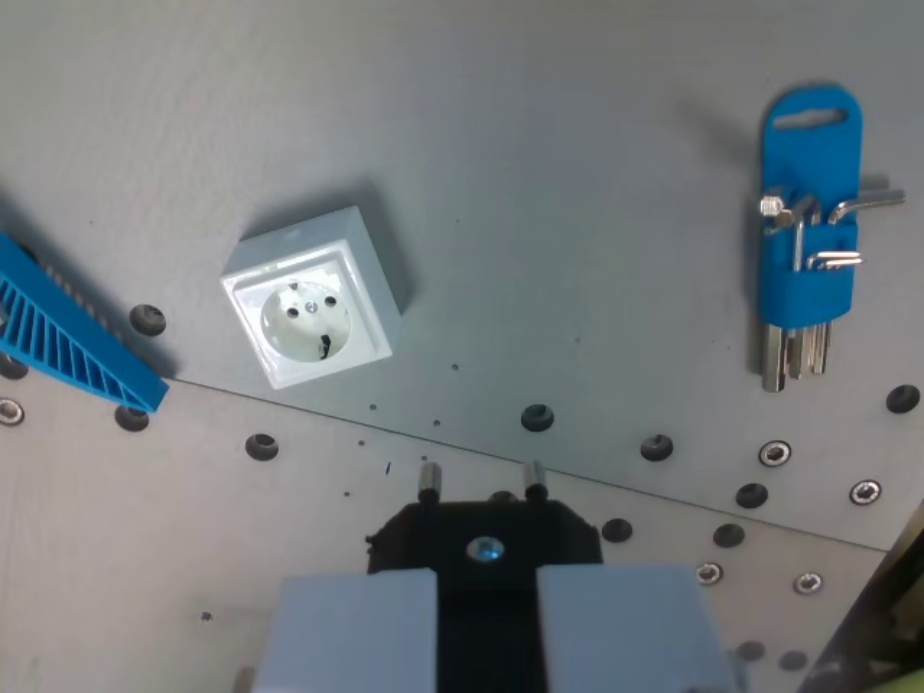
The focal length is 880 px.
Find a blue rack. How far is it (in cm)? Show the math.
Pixel: (49, 332)
Endpoints: (36, 367), (86, 313)
Size in the image = sqrt((86 - 36)^2 + (367 - 313)^2) = 74 px
Actual size ≈ 3.4 cm
Depth = focal length * actual size / size in the image = 880 * 3.4 / 74 = 40.4 cm
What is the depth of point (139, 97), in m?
0.396
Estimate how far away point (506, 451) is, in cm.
48.2
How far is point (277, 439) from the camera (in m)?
0.478
